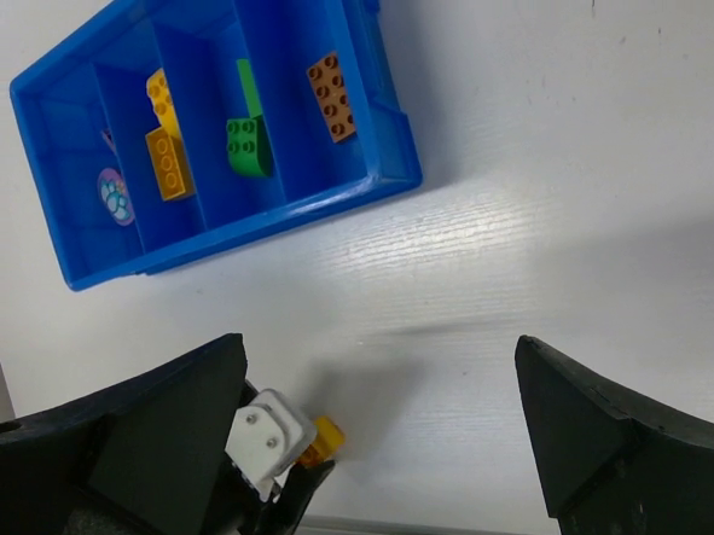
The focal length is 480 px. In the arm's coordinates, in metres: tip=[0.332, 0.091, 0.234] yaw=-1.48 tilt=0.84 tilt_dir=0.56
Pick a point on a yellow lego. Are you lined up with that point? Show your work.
Yellow lego: at (167, 153)
Where the gripper would land if lowered straight down: (525, 274)
Error right in the picture ≈ -0.321 m
Error up in the picture ≈ 0.096 m
Picture right, in the arm's axes = (cos(yaw), sin(yaw)) = (cos(-1.48), sin(-1.48)) = (0.091, -0.996)
Picture up, in the arm's axes = (-sin(yaw), cos(yaw)) = (0.996, 0.091)
Move = error right * picture right + error up * picture up = -0.321 * (0.091, -0.996) + 0.096 * (0.996, 0.091) = (0.066, 0.328) m
Target = tip + move = (0.332, 0.091) + (0.066, 0.328) = (0.398, 0.419) m
Length of the move = sqrt(0.066^2 + 0.328^2) = 0.335 m
Lined up (within 0.02 m)? 0.335 >= 0.02, so no
